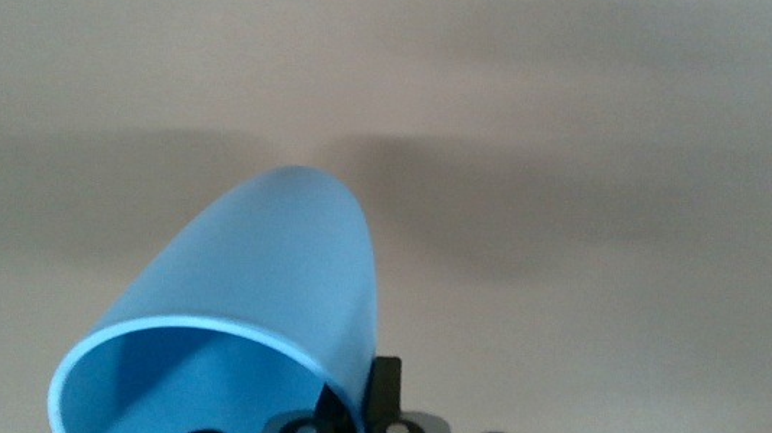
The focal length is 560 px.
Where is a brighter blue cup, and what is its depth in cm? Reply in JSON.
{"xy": [252, 315], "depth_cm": 11.6}
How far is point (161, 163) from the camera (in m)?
0.29
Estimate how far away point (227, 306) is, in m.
0.12
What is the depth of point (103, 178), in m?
0.29
